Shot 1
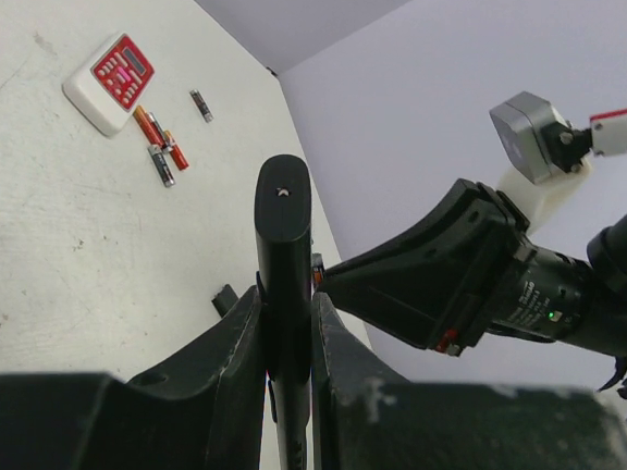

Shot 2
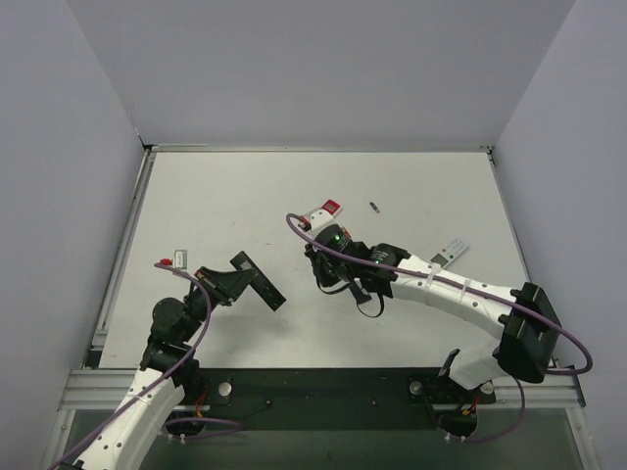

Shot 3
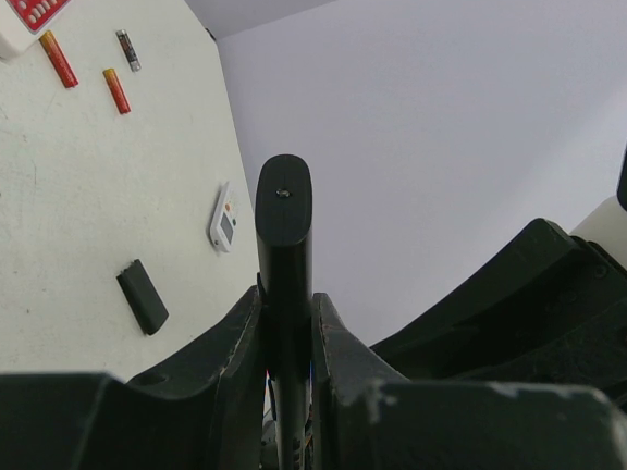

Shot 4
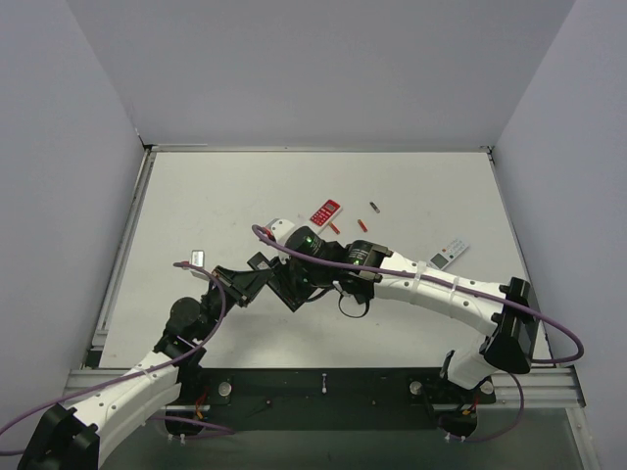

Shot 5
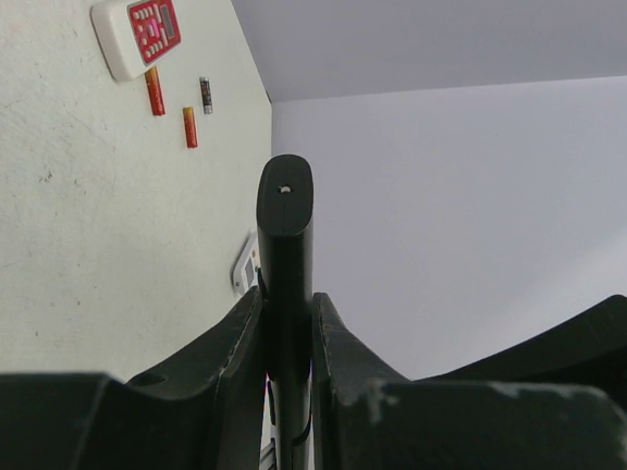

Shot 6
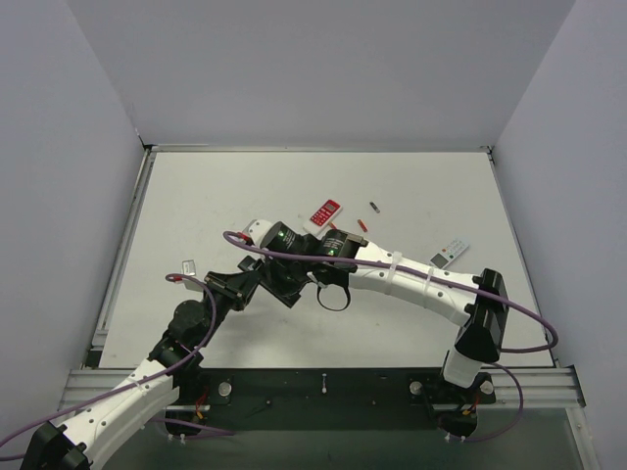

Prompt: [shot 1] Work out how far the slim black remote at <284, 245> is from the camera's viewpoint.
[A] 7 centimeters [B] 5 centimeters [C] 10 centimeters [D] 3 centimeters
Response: C

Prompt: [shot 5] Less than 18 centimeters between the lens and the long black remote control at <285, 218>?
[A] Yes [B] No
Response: A

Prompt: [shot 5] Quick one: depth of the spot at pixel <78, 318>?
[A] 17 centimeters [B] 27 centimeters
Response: B

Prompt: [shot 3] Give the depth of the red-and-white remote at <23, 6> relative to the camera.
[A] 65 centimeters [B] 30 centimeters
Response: B

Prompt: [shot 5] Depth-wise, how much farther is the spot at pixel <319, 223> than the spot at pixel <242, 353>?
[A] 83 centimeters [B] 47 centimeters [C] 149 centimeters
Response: A

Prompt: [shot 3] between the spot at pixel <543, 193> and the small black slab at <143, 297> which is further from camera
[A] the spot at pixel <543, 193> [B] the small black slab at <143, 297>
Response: A

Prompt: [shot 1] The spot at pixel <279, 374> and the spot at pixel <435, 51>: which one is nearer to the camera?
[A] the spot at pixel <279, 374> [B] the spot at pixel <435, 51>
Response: A

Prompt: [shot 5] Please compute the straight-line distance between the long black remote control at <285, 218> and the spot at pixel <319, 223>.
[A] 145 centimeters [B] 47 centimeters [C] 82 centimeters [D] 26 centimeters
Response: C

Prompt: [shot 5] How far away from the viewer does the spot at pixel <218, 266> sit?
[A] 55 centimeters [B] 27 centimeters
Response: A

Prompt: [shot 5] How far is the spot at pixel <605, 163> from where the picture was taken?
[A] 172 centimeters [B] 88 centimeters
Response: B

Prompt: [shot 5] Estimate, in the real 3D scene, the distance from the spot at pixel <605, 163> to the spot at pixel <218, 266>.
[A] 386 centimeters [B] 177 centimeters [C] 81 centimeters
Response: C

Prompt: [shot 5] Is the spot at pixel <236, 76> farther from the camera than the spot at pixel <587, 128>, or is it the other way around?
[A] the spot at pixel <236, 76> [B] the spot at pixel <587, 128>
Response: B

